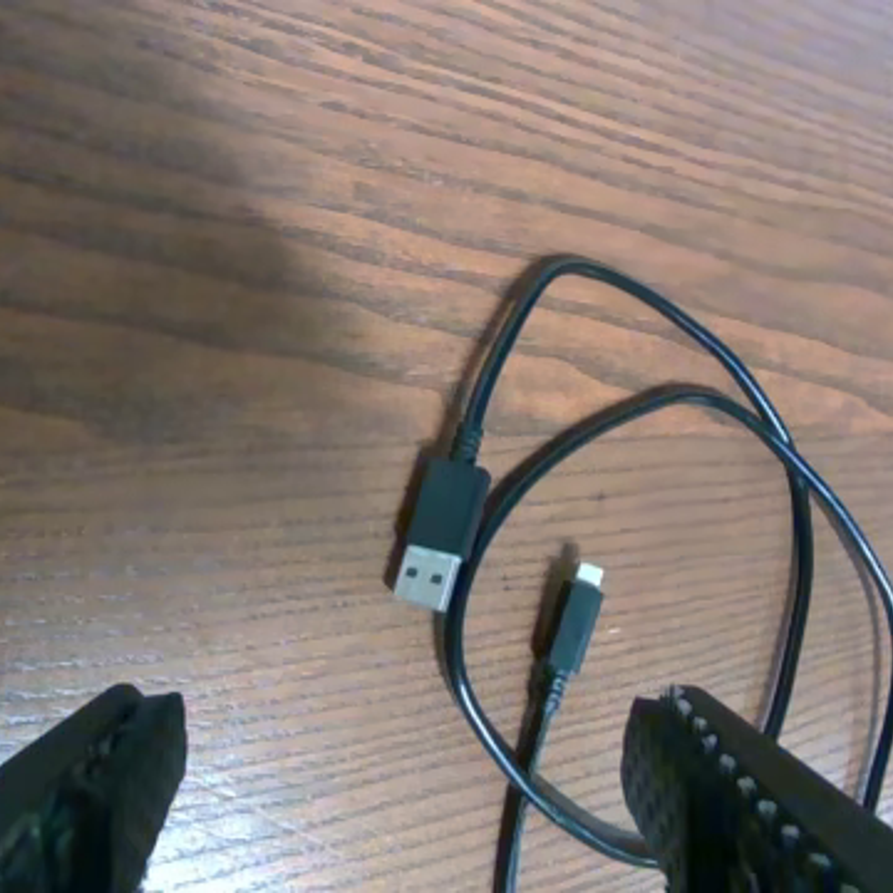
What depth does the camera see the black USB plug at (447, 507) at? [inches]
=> 7.2 inches
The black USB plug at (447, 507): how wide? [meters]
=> 0.015 meters
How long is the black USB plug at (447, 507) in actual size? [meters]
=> 0.034 meters
